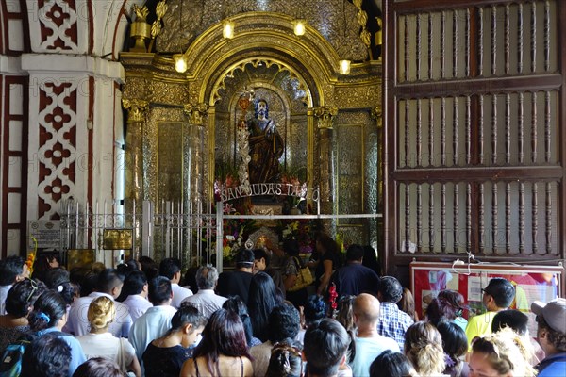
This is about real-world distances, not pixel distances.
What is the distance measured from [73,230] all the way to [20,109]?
2238 millimetres

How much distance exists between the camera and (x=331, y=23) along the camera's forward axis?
13148 millimetres

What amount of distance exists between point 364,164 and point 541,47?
6.32 meters

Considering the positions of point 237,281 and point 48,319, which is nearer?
point 48,319

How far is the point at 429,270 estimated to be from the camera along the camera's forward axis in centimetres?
697

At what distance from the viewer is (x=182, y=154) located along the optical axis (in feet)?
43.2

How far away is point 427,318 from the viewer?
4.88m

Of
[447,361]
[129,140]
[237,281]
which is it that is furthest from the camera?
[129,140]

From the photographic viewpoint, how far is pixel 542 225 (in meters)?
6.86

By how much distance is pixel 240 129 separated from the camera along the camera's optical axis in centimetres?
1390

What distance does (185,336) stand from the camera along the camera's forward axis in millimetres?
4082

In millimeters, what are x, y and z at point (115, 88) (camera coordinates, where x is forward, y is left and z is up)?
(12086, 2940, 1764)

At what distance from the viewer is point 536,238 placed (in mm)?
6863

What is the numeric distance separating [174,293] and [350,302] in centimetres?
220

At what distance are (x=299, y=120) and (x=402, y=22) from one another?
662cm

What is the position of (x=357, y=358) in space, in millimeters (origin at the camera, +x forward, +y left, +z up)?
(3984, -429, -986)

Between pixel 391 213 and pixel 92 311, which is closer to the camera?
pixel 92 311

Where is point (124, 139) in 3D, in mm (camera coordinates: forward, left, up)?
(12570, 2886, 887)

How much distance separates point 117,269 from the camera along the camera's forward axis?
665 centimetres

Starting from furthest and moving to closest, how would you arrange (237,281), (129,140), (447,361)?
(129,140)
(237,281)
(447,361)

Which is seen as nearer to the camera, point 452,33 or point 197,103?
point 452,33

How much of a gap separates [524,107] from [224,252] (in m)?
6.78

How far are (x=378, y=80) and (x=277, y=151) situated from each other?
253 centimetres
